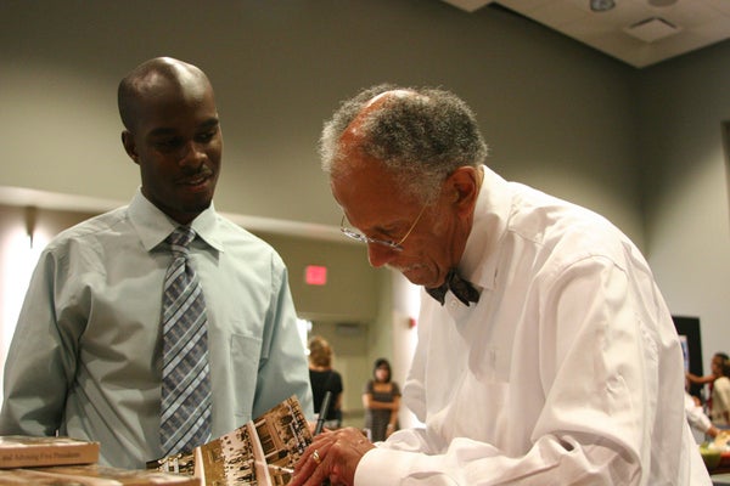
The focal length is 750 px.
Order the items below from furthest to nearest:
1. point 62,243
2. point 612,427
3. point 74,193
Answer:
point 74,193 > point 62,243 > point 612,427

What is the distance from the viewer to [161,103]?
1562 mm

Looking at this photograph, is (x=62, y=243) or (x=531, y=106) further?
(x=531, y=106)

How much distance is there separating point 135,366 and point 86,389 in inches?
4.2

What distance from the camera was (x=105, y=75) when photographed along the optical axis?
4238mm

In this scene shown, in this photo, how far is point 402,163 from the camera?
3.80 feet

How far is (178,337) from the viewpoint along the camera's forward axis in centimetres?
151

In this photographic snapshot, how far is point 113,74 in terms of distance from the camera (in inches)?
168

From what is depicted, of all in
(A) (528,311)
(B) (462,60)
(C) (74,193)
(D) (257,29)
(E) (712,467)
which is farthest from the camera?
(B) (462,60)

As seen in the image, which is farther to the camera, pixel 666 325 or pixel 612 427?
pixel 666 325

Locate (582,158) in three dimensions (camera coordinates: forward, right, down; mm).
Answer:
(6973, 2030, -791)

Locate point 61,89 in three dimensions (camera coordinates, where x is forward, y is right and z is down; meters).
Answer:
(4.06, -1.65, -0.84)

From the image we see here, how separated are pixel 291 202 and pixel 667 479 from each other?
3967 mm

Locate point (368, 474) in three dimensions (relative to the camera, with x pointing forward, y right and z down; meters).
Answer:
(1.07, 0.00, 0.33)

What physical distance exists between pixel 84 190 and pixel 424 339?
3.12m

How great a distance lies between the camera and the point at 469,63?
6.20 meters

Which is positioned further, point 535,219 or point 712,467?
point 712,467

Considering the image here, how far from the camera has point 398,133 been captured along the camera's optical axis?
3.81 ft

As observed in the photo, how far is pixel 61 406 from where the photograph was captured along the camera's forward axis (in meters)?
1.49

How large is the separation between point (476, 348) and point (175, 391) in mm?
609

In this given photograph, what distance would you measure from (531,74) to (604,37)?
847 mm

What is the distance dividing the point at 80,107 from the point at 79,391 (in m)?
2.99

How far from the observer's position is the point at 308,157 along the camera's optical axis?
5.03 meters
